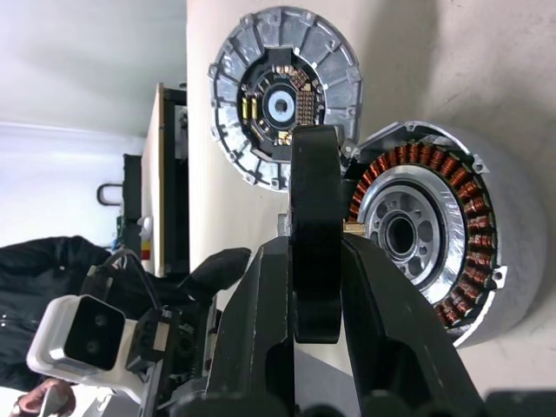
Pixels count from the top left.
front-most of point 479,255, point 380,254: point 380,254
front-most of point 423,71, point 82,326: point 423,71
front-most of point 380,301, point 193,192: point 380,301
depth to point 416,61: 17 centimetres
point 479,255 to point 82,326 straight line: 22 centimetres
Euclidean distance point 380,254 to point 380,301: 2 centimetres
